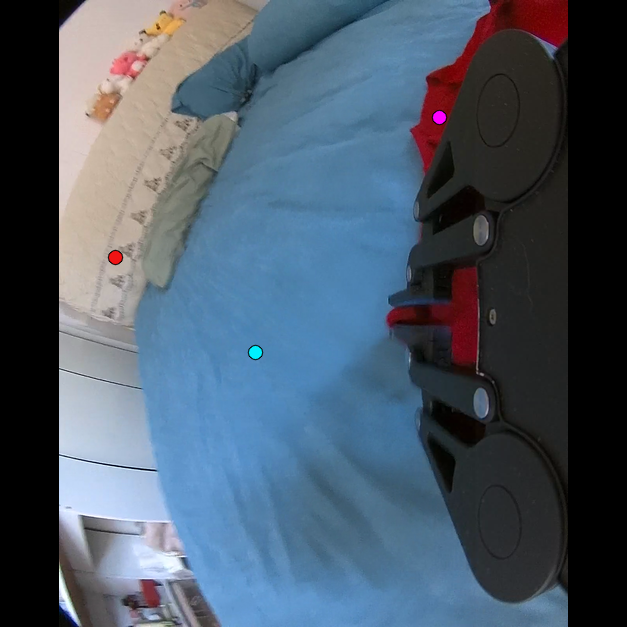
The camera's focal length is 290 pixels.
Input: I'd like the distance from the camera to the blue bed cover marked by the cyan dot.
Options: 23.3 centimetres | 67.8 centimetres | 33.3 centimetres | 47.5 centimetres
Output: 33.3 centimetres
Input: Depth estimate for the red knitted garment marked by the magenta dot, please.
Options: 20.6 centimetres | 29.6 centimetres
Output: 20.6 centimetres
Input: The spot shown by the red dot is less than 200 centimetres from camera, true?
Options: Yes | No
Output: Yes
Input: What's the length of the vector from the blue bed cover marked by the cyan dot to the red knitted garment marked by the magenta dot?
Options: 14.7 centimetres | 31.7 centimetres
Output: 31.7 centimetres
